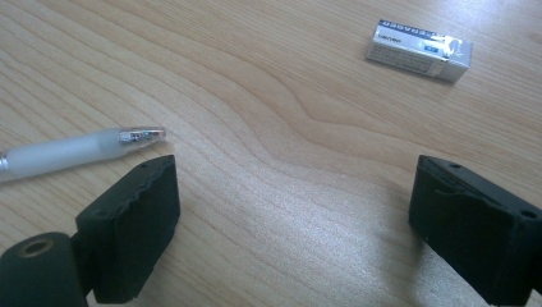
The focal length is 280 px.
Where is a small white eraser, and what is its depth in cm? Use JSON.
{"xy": [418, 49], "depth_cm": 12.5}
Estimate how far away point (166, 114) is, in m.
0.122
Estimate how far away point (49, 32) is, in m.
0.147
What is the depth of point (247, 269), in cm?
9.2
